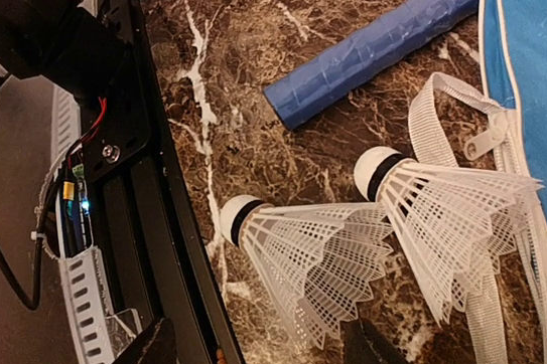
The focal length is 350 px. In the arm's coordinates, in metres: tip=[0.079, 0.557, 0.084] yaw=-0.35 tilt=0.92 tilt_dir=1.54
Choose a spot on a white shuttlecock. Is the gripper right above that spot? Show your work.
White shuttlecock: pixel (454, 216)
Spot straight below the gripper: (314, 323)
Gap right in the picture ≈ 0.066 m
Gap up in the picture ≈ 0.037 m
Picture right, in the arm's axes = (cos(yaw), sin(yaw)) = (cos(-0.35), sin(-0.35)) = (0.939, -0.343)
Picture up, in the arm's axes = (-sin(yaw), cos(yaw)) = (0.343, 0.939)
Move = gap right × picture right + gap up × picture up = 0.066 × (0.939, -0.343) + 0.037 × (0.343, 0.939) = (0.075, 0.012) m
Goal = tip + move = (0.079, 0.557) + (0.075, 0.012) = (0.154, 0.569) m
Length of the move = √(0.075² + 0.012²) = 0.076 m
Lined up (within 0.02 m)? 0.076 ≥ 0.02, so no
